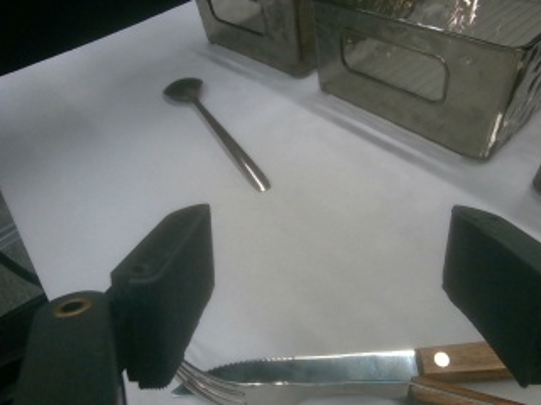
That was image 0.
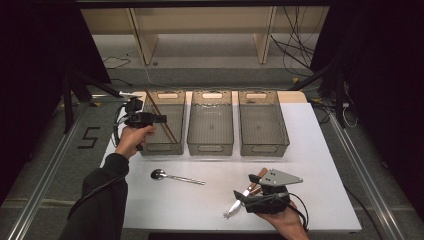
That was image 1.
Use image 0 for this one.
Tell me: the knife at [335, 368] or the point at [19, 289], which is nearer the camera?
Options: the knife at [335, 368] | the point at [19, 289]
the knife at [335, 368]
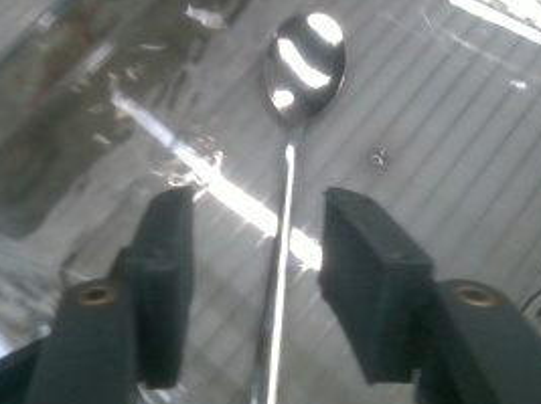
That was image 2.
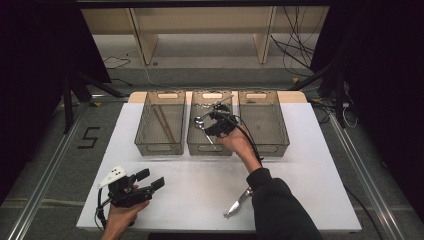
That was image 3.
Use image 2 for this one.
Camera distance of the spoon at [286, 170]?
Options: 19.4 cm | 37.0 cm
19.4 cm
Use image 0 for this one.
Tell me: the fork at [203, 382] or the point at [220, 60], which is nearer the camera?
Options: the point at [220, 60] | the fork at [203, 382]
the fork at [203, 382]
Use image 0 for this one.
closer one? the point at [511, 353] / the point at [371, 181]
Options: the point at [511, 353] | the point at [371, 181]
the point at [511, 353]
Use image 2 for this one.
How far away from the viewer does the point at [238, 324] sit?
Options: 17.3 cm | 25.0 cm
17.3 cm
